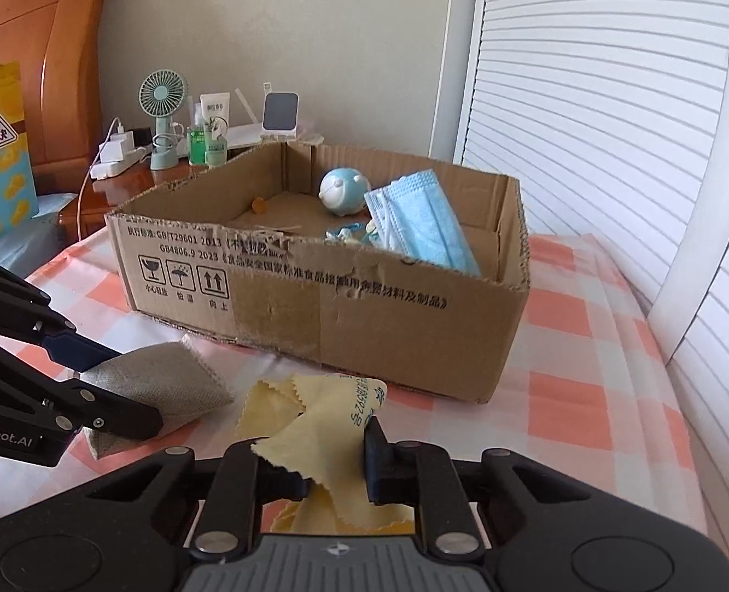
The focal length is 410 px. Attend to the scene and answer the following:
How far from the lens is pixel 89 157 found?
0.672 meters

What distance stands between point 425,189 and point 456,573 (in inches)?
9.00

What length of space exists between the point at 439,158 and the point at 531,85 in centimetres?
40.4

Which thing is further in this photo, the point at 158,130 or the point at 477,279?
the point at 158,130

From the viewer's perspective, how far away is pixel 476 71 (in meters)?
0.817

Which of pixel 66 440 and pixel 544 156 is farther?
pixel 544 156

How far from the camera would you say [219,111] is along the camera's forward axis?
637 mm

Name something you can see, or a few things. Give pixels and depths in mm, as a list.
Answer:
- cardboard box [352,310]: 199 mm

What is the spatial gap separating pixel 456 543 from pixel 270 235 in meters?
0.164

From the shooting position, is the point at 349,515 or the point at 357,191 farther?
the point at 357,191

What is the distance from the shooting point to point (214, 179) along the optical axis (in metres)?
0.320

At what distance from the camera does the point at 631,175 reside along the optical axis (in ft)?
1.279

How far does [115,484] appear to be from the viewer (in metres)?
0.070

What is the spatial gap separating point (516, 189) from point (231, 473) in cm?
32.2

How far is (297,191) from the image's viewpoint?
436mm

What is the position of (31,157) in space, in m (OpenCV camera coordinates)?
(-0.715, -0.327, 0.633)

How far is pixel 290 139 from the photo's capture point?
72.1 centimetres

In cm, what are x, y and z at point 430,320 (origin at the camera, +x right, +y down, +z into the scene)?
(3.1, 1.1, 18.9)
